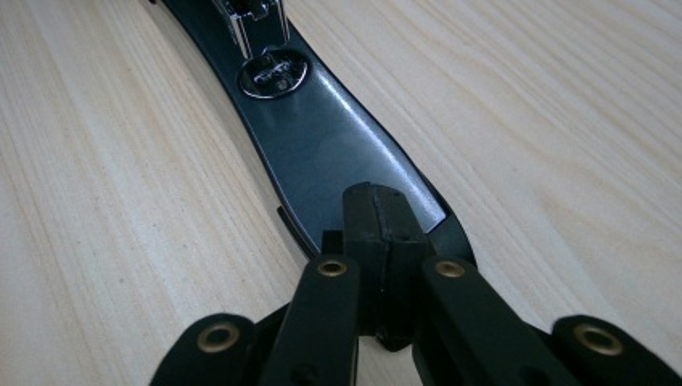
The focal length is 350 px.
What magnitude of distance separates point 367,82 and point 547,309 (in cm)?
11.2

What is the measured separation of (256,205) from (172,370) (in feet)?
0.278

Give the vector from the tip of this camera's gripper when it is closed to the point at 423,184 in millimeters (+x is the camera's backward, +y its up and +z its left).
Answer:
(0, 9, -18)

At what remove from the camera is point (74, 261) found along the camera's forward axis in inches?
4.96

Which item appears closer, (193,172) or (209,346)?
(209,346)

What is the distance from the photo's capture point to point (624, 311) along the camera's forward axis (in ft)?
0.386

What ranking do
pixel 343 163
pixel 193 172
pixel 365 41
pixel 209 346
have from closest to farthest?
1. pixel 209 346
2. pixel 343 163
3. pixel 193 172
4. pixel 365 41

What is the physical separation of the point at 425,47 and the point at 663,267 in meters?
0.126

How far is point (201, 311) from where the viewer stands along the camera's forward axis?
0.119 metres

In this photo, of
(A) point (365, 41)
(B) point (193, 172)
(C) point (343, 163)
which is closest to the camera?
(C) point (343, 163)

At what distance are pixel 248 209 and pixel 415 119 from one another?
3.04 inches

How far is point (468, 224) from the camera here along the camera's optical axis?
13.0cm

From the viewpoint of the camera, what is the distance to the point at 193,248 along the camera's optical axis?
127 mm

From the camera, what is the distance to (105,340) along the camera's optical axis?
0.116 meters

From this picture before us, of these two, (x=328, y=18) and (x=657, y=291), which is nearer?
(x=657, y=291)

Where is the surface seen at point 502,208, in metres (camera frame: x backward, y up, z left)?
(-0.132, -0.006, -0.061)

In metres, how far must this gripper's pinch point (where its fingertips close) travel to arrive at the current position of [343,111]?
0.041

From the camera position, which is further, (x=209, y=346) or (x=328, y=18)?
(x=328, y=18)

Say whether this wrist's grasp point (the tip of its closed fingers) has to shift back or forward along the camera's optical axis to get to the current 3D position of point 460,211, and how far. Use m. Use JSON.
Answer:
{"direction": "forward", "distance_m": 0.019}

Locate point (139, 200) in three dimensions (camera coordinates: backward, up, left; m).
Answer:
(-0.134, -0.003, 0.078)

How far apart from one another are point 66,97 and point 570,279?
21.5 cm

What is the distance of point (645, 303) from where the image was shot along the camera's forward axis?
0.119 metres

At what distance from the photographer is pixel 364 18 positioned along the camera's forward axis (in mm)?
167

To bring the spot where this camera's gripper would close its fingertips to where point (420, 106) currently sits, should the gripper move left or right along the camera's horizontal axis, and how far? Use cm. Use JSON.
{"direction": "right", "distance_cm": 2.5}

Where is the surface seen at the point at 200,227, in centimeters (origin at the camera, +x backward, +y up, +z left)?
(-13.0, -1.3, 5.2)

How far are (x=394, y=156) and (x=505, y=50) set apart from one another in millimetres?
90

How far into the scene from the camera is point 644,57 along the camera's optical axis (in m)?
0.157
